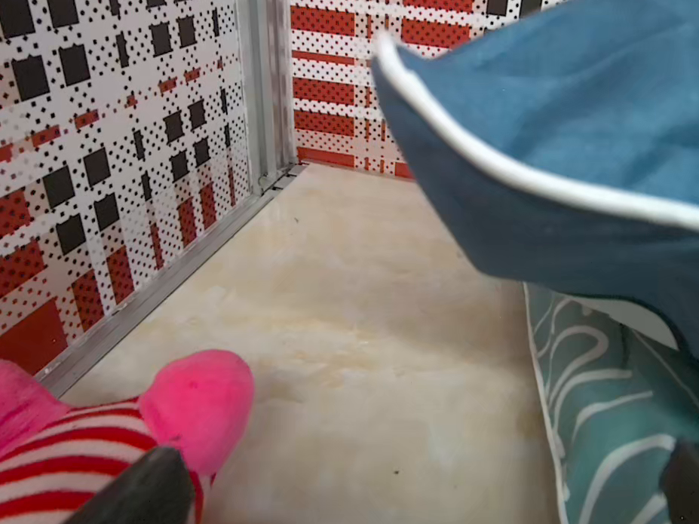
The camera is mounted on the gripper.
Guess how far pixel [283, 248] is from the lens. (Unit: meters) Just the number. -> 0.444
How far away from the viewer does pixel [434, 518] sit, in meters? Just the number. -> 0.250
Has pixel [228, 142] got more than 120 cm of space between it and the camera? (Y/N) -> N
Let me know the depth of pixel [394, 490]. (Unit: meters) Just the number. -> 0.262
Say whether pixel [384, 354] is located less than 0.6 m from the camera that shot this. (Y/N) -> Y
